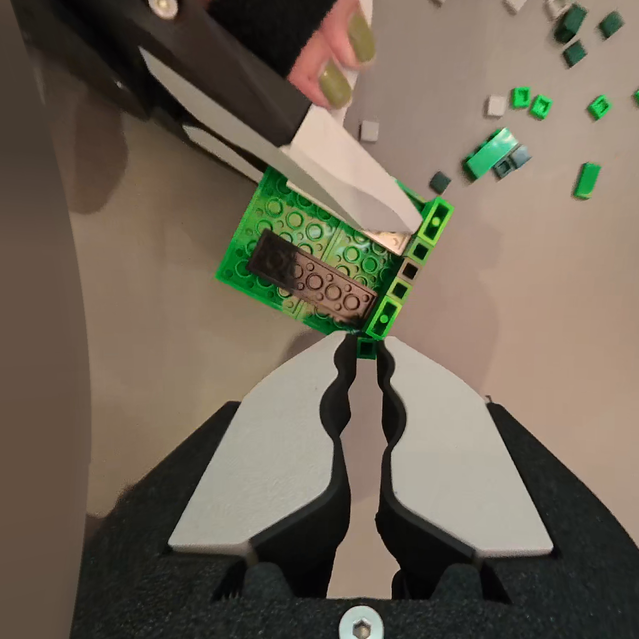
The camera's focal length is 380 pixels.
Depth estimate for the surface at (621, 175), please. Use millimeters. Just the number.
190
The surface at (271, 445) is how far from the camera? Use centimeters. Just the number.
8.1
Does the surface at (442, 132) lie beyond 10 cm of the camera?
Yes
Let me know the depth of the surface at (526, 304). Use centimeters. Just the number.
20.0
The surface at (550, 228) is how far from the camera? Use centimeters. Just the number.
19.5
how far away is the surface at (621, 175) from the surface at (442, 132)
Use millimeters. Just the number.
96
